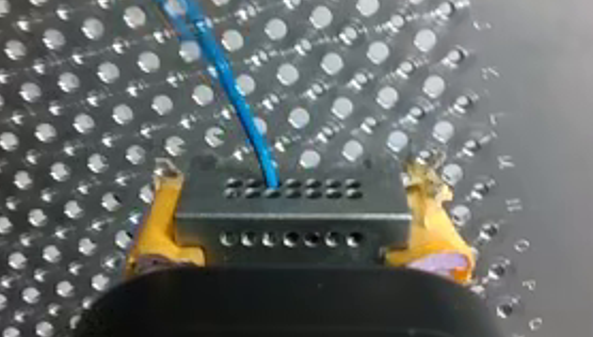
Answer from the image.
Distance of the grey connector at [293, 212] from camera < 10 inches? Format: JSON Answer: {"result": true}
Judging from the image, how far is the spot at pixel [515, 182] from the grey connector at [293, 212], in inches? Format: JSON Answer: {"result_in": 7.6}
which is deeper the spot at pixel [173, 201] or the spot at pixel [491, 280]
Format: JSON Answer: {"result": "spot at pixel [491, 280]"}
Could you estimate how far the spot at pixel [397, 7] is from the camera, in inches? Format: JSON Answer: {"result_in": 10.5}
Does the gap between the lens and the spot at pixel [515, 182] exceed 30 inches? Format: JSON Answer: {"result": false}
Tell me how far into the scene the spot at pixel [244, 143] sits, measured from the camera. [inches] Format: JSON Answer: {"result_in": 11.6}
